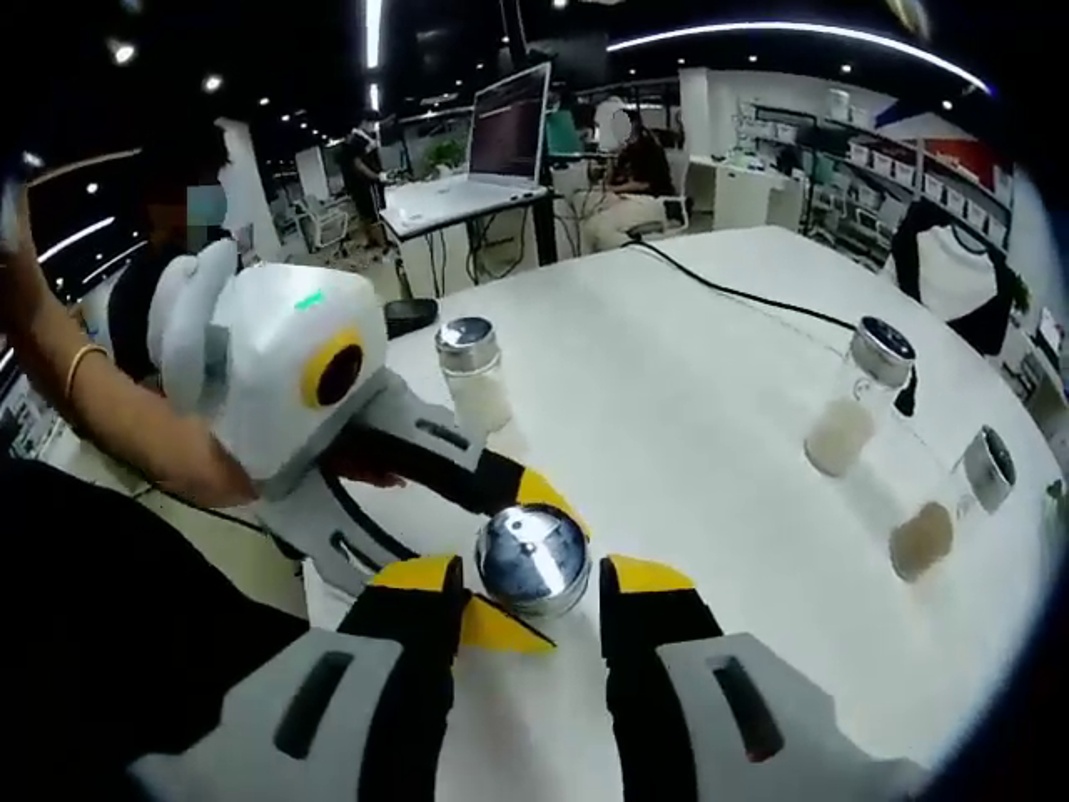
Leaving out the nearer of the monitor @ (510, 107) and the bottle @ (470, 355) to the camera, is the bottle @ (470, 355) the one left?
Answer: no
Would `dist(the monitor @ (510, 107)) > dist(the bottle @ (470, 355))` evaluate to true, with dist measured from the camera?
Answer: yes
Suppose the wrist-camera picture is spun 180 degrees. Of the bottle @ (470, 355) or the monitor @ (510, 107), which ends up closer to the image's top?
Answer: the bottle
